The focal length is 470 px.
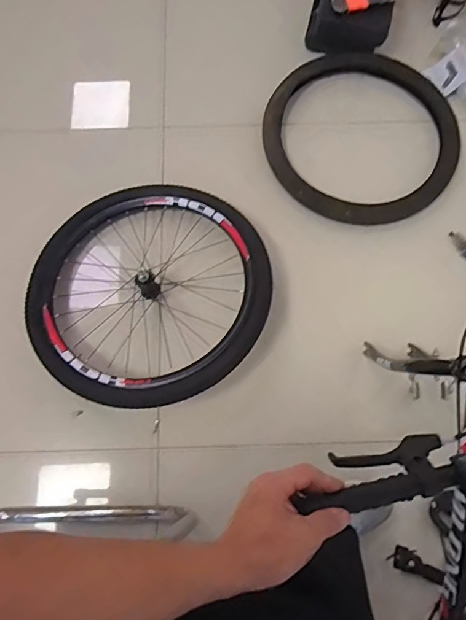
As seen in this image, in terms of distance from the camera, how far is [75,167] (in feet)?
3.972

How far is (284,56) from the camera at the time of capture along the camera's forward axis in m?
1.190

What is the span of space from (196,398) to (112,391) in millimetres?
190

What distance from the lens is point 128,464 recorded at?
3.283 feet

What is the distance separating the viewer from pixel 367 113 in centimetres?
119.9

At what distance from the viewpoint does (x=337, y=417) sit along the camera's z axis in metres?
1.032

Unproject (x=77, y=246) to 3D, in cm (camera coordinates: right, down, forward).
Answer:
(-37.1, -15.1, 110.8)

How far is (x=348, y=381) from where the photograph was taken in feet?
3.394

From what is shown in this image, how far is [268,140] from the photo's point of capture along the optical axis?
1189mm

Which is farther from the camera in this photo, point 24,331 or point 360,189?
point 360,189

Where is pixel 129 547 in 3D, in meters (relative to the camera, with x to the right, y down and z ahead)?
(-0.084, 0.192, 0.376)

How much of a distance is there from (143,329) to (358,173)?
642mm

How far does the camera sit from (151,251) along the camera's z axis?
1.077m

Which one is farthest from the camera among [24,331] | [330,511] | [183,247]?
[183,247]

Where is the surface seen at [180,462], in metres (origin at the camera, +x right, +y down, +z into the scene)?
(-0.114, 0.330, 1.007)

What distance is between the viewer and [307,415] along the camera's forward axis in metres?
1.035

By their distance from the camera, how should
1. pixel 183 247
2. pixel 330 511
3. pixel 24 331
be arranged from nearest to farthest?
1. pixel 330 511
2. pixel 24 331
3. pixel 183 247

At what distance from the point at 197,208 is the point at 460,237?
63.5cm

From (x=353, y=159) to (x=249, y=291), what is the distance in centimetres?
45.4

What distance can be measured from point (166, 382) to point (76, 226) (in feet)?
1.533

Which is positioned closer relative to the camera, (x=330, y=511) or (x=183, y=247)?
(x=330, y=511)

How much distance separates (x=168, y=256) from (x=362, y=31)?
0.772 metres

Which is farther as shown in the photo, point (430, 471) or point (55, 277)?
point (55, 277)
